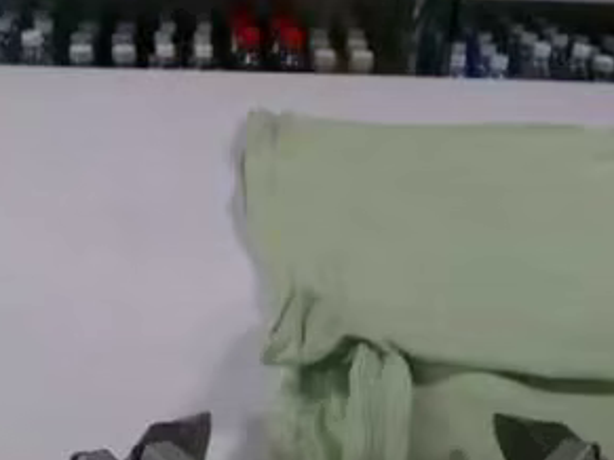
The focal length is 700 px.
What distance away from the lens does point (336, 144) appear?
45.9 centimetres

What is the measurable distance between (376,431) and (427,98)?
33.4cm

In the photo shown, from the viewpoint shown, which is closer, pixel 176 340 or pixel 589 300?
pixel 176 340

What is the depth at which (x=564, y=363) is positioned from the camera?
29.8 cm

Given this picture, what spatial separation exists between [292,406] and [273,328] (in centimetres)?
4.5

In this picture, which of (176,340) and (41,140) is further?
(41,140)

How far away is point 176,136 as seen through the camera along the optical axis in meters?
0.458

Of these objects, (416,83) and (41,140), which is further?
(416,83)

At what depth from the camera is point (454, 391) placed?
0.283 metres

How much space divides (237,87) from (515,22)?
44.74 inches

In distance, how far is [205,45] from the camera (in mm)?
1273

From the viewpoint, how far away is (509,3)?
4.943 ft

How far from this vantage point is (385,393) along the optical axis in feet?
0.906

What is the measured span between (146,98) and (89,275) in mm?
207

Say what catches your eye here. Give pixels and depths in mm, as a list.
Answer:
- shirt (610, 262): 368 mm

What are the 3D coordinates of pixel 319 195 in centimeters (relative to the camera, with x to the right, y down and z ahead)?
(0.7, -2.0, 40.4)

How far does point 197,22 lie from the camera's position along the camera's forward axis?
1402 mm

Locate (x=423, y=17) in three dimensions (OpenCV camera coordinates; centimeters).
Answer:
(19.5, -35.5, 118.1)
